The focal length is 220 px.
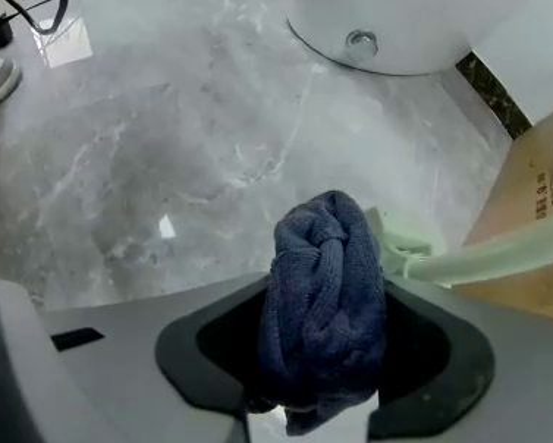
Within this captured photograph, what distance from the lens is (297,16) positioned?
29.0 cm

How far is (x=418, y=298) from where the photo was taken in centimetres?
7.4

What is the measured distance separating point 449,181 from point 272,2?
539 millimetres

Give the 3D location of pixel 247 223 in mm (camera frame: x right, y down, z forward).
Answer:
(-28, 2, 220)

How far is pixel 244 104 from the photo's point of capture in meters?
0.255

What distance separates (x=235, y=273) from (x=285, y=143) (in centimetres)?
15.4

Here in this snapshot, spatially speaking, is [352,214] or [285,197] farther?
[285,197]

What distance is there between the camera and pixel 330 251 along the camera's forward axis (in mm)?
94

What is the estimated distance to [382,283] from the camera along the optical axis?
0.297ft

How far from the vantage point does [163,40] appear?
251mm

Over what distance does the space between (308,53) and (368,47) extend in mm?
112

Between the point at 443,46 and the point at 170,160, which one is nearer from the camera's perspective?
the point at 170,160

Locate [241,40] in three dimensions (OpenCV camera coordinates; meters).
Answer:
(-0.073, -0.284, 0.286)

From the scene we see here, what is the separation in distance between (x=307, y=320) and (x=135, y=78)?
317mm

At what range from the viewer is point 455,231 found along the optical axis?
0.284 m

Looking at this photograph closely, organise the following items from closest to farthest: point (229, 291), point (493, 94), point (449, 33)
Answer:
point (229, 291)
point (449, 33)
point (493, 94)

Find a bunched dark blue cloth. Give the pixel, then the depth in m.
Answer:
(321, 295), 0.089 m

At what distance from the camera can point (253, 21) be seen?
30.7cm
